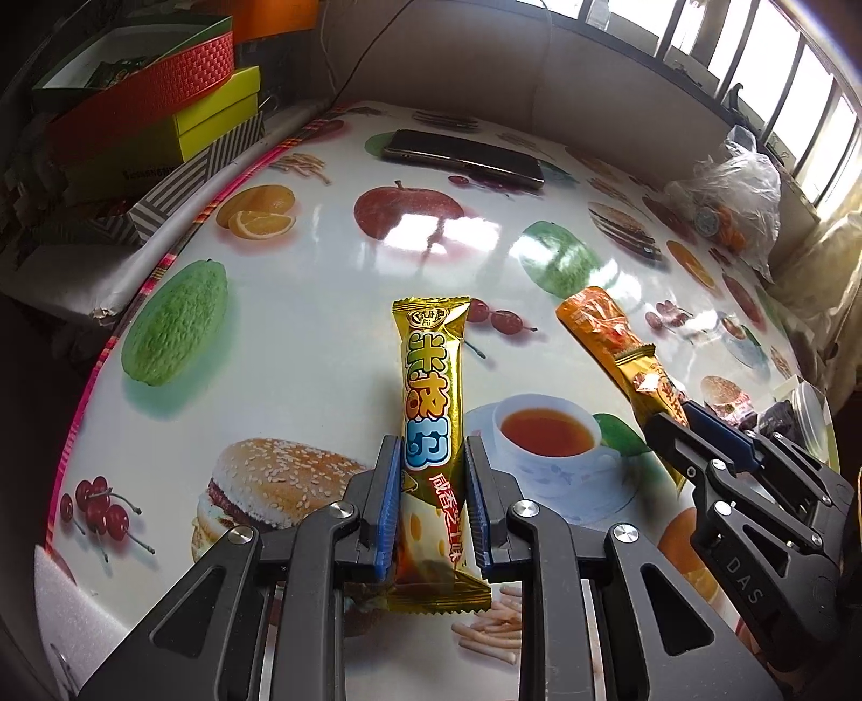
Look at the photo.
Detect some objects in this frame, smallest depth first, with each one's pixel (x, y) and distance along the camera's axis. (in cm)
- orange snack package: [591, 315], 19.7 cm
- black smartphone: [482, 159], 28.6 cm

